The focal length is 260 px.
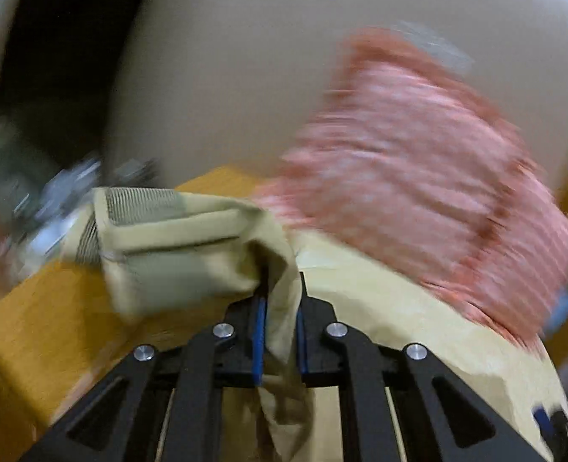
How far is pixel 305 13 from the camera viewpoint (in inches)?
18.19

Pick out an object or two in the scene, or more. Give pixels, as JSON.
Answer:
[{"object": "flat pants", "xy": [181, 249]}, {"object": "waistband", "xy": [143, 200]}]

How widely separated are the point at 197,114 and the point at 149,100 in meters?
0.18

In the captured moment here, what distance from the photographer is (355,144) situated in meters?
0.47

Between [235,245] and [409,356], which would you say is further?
[235,245]

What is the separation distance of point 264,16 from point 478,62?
555mm

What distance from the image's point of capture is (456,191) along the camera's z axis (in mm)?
450

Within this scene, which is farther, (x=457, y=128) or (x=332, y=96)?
(x=332, y=96)

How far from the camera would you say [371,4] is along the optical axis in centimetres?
41.4

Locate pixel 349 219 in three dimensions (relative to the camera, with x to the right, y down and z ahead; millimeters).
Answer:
(127, -21, 492)

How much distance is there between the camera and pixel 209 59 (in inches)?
22.00

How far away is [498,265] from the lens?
1.578ft

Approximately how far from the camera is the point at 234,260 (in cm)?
9.7

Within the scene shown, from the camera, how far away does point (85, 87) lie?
455mm

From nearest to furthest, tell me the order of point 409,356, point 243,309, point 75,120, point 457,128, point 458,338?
point 409,356 → point 243,309 → point 458,338 → point 457,128 → point 75,120

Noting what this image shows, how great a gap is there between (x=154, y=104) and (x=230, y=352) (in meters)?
0.80

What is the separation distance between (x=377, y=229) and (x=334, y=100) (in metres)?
0.31

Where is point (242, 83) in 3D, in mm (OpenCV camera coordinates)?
(-105, -374, 576)
